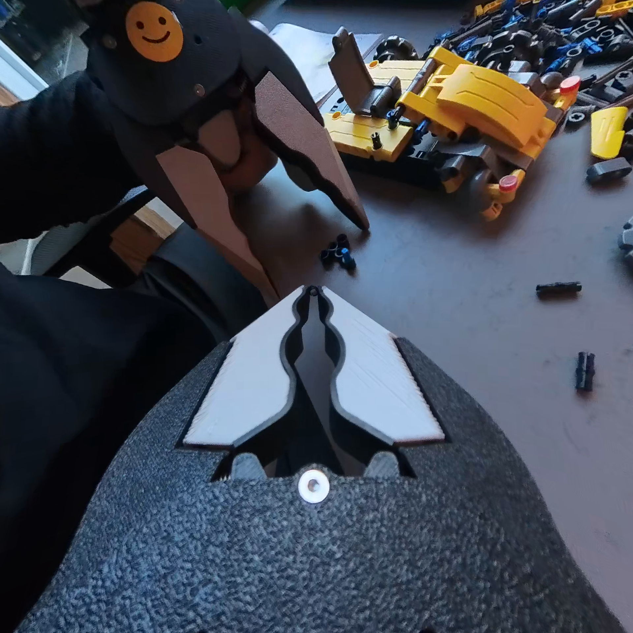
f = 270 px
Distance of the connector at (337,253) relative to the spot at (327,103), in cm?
Approximately 18.2 centimeters.
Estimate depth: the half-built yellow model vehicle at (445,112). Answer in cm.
Approximately 14.2 centimeters.
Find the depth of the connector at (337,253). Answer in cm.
Approximately 17.8 centimeters.
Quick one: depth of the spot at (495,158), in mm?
Approximately 139 millimeters.
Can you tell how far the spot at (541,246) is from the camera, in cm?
Approximately 14.1 centimeters.
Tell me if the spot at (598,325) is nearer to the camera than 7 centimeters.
No.
